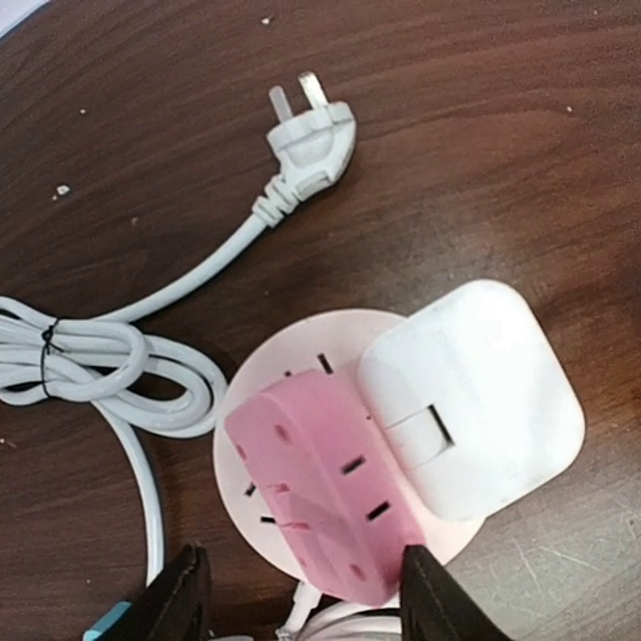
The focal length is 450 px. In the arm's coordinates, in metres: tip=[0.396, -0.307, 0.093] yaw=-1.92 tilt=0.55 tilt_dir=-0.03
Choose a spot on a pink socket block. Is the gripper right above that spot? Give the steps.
Pink socket block: pixel (322, 488)
Spot straight below the gripper: (321, 532)
Error right in the picture: about 0.001 m
Error up in the picture: about 0.014 m
Picture right, in the arm's axes = (cos(yaw), sin(yaw)) = (cos(-1.92), sin(-1.92)) = (-0.342, -0.940)
Picture up, in the arm's axes = (-sin(yaw), cos(yaw)) = (0.940, -0.342)
Move = error right * picture right + error up * picture up = 0.001 * (-0.342, -0.940) + 0.014 * (0.940, -0.342) = (0.013, -0.006) m
Target = tip + move = (0.396, -0.307) + (0.013, -0.006) = (0.409, -0.313) m
Length of the move = sqrt(0.013^2 + (-0.006)^2) = 0.014 m
Lined up (within 0.02 m)? 0.014 < 0.02, so yes
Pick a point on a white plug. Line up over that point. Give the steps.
White plug: pixel (315, 144)
Spot straight below the gripper: (321, 532)
Error right in the picture: about -0.007 m
Error up in the picture: about 0.130 m
Picture right, in the arm's axes = (cos(yaw), sin(yaw)) = (cos(-1.92), sin(-1.92)) = (-0.342, -0.940)
Picture up, in the arm's axes = (-sin(yaw), cos(yaw)) = (0.940, -0.342)
Move = error right * picture right + error up * picture up = -0.007 * (-0.342, -0.940) + 0.130 * (0.940, -0.342) = (0.125, -0.038) m
Target = tip + move = (0.396, -0.307) + (0.125, -0.038) = (0.521, -0.345) m
Length of the move = sqrt(0.125^2 + (-0.038)^2) = 0.131 m
Lined up already (within 0.02 m)? 0.131 >= 0.02, so no
